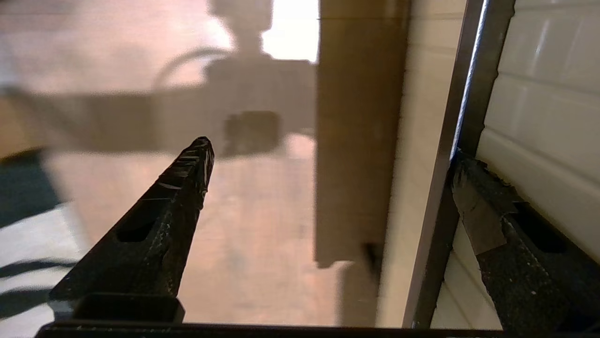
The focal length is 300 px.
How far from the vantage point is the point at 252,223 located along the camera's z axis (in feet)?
1.486

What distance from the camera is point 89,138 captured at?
1.266 ft

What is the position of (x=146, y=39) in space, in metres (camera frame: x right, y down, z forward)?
(-0.176, -0.149, 0.343)

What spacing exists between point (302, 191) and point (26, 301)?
48.8 centimetres

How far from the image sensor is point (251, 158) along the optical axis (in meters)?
0.409

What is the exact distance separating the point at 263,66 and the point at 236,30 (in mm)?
49

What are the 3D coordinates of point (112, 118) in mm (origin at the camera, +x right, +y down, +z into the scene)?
(-236, -65, 377)

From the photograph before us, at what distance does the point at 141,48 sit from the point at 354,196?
1.085 feet

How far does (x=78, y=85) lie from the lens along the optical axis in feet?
1.176

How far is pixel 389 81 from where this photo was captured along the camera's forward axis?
376 mm

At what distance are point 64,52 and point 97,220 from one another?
229 mm

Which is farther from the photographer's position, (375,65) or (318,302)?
(318,302)

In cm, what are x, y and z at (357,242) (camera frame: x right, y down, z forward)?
(9.0, 11.5, 47.7)

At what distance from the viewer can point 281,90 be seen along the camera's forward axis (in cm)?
37.5

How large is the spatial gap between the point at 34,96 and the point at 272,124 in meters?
0.286

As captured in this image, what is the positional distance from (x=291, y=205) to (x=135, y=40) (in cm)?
28.3

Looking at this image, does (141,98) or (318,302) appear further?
(318,302)

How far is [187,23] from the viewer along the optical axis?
1.111ft

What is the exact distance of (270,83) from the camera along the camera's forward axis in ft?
1.219

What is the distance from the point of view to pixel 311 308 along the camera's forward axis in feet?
1.753
